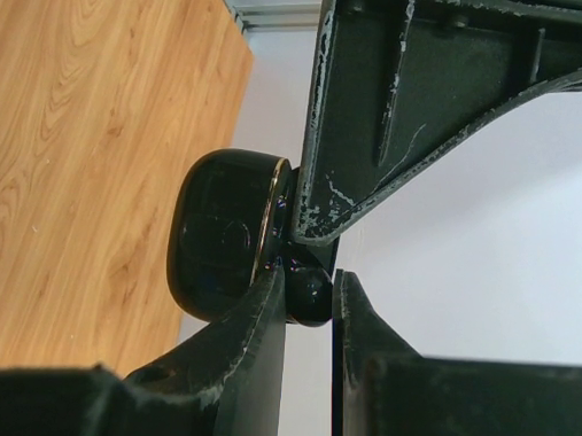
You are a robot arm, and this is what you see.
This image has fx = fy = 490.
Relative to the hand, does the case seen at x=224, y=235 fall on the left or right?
left
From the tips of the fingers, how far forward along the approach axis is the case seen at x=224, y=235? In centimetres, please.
about 0.7 centimeters
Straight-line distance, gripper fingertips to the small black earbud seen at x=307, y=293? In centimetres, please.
about 0.4 centimeters
